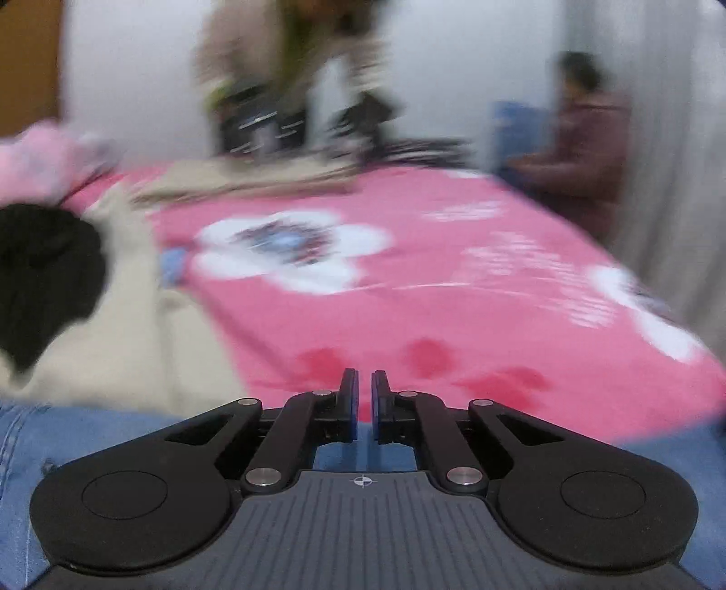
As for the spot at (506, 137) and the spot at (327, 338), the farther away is the spot at (506, 137).
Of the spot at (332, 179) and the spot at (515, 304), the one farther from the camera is the spot at (332, 179).
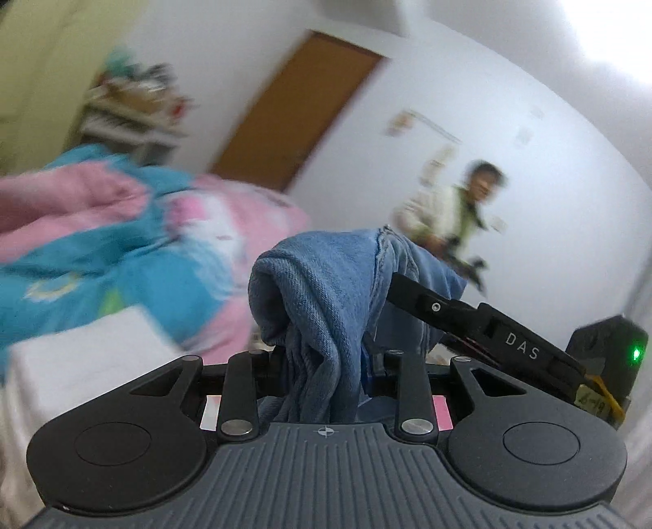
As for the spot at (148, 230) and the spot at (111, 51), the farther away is the spot at (111, 51).
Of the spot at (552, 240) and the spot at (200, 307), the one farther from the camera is the spot at (552, 240).
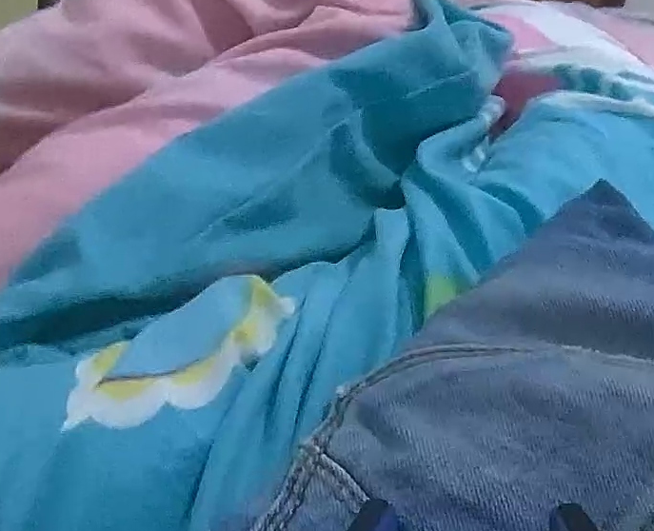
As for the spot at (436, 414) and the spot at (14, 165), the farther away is the spot at (14, 165).
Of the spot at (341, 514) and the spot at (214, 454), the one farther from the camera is the spot at (214, 454).
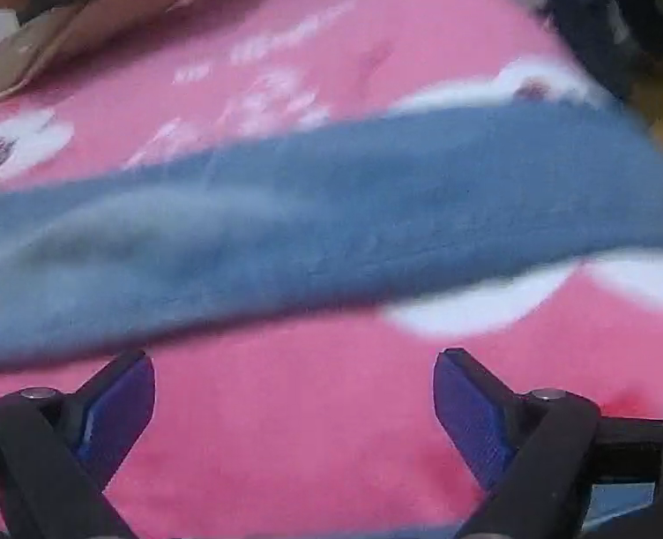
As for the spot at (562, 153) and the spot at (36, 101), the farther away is the spot at (36, 101).
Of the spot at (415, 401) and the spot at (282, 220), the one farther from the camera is the spot at (282, 220).
